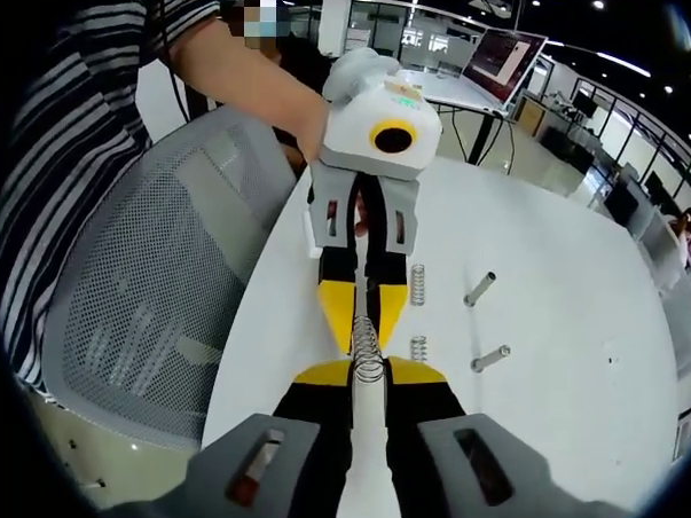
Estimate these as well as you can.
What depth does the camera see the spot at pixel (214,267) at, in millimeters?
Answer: 258
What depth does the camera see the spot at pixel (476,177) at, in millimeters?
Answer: 466
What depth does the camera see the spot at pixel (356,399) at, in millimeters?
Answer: 202
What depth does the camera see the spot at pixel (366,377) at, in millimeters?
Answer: 118
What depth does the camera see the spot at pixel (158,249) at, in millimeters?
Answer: 190
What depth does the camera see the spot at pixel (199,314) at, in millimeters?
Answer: 231
